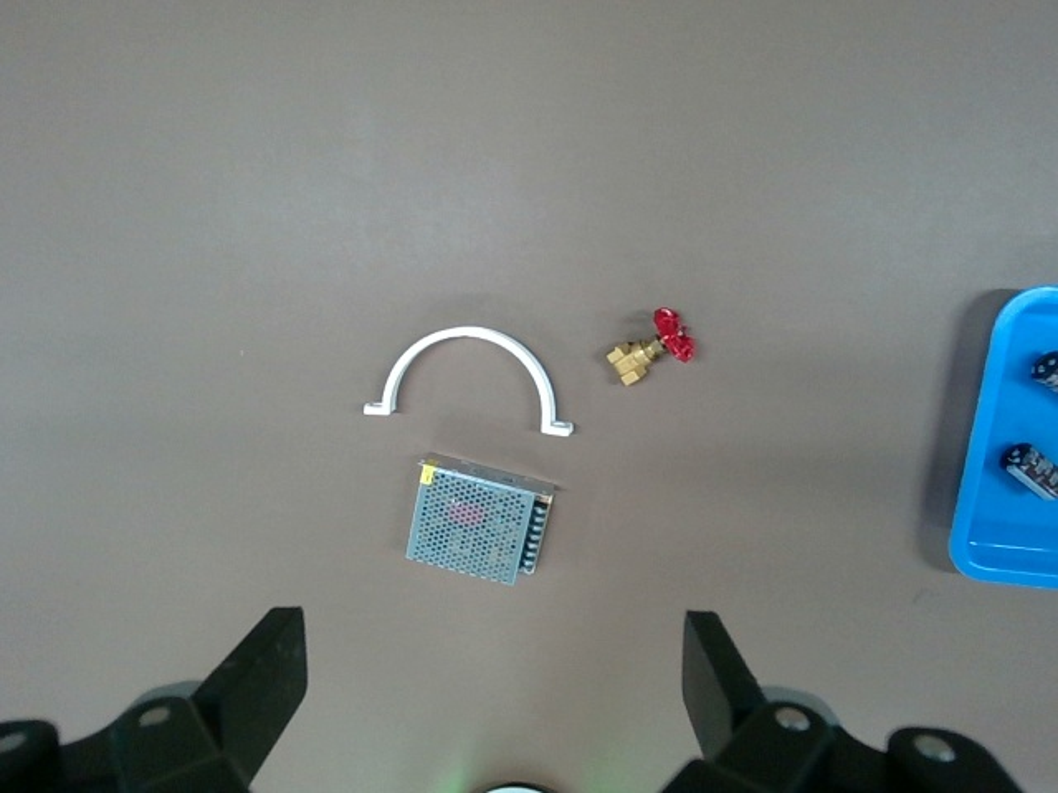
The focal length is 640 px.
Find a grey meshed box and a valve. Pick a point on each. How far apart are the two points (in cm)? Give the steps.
Grey meshed box: pixel (480, 521), depth ≈ 61.3 cm
Valve: pixel (633, 356), depth ≈ 57.6 cm
Gap across the image ≈ 21.0 cm
Depth gap = 61.3 − 57.6 = 3.7 cm
Straight-line distance = √(gap across the image² + depth gap²) = √(21.0² + 3.7²) = 21.3 cm
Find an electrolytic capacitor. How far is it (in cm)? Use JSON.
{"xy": [1022, 461], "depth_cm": 55.2}
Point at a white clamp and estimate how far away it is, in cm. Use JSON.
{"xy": [387, 405], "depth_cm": 61.0}
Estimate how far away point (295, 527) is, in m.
0.671
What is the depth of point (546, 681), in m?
0.674
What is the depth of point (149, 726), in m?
0.102
